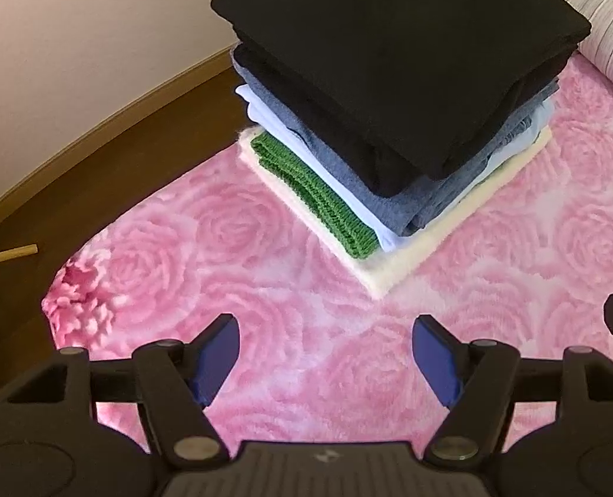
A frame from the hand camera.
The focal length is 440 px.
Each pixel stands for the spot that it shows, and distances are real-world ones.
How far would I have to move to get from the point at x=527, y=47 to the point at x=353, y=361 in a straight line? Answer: Straight line: 0.32 m.
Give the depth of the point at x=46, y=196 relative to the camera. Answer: I'd say 1.27 m.
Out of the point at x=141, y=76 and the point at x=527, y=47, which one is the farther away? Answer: the point at x=141, y=76
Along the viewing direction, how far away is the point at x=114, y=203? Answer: It's about 1.24 m away.
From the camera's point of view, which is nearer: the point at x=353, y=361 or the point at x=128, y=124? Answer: The point at x=353, y=361 is nearer.
